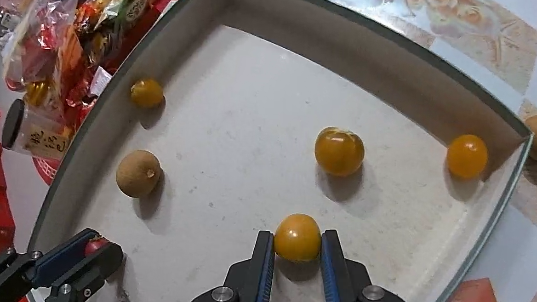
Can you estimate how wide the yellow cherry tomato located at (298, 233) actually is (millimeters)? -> 20mm.
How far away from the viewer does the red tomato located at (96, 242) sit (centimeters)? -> 14.4cm.
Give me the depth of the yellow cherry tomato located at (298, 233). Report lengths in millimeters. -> 116mm.
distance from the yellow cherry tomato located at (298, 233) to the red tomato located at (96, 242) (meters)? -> 0.133m.
